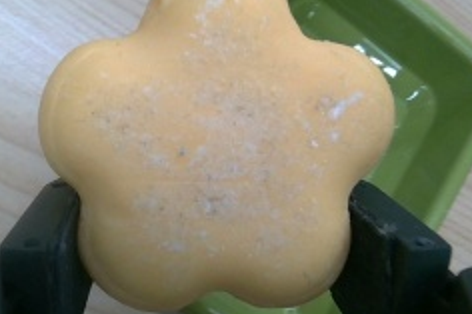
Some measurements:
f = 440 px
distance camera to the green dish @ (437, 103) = 5.9 in
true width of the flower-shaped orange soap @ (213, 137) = 2.4 in
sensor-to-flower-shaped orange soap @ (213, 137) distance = 2.9 in
